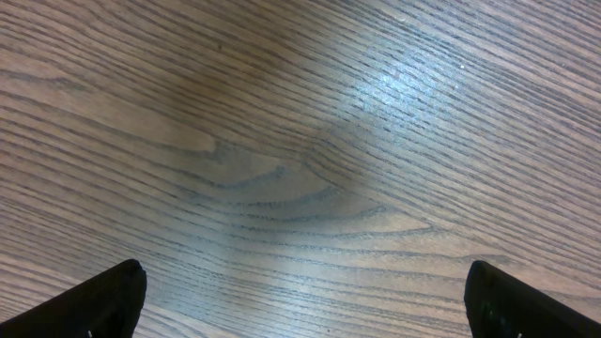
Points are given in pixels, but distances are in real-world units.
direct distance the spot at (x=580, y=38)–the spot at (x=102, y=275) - 22.4 cm.
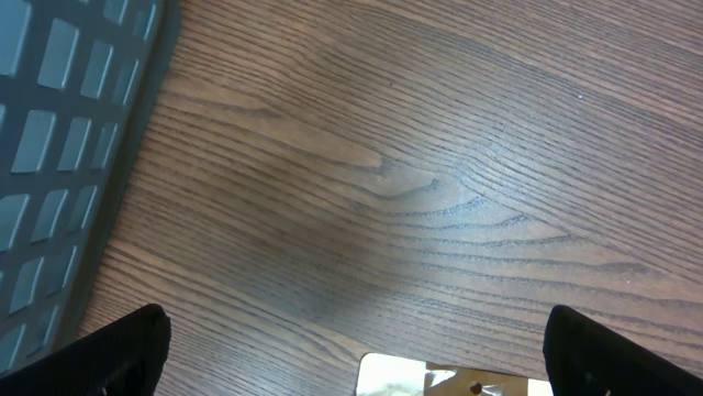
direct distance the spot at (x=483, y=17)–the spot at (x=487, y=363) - 23.1 cm.
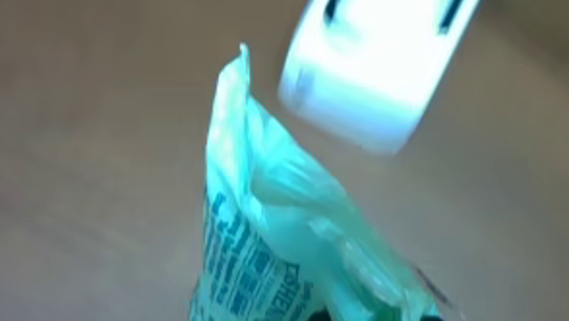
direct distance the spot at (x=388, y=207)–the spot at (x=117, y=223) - 16.4 cm.
